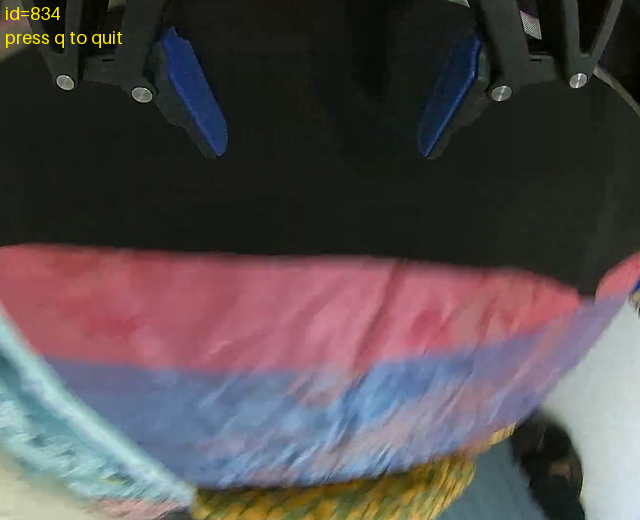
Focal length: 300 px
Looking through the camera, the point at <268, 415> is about 397 millimetres away.
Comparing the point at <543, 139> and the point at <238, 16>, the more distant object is the point at <543, 139>.
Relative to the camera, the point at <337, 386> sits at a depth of 357 millimetres.
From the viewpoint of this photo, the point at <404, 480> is 760 millimetres away.
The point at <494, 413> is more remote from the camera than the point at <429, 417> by 135 millimetres.
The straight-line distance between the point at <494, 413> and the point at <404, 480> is 382 millimetres.
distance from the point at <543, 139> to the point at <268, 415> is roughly 465 millimetres
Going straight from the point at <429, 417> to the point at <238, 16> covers 659 millimetres.
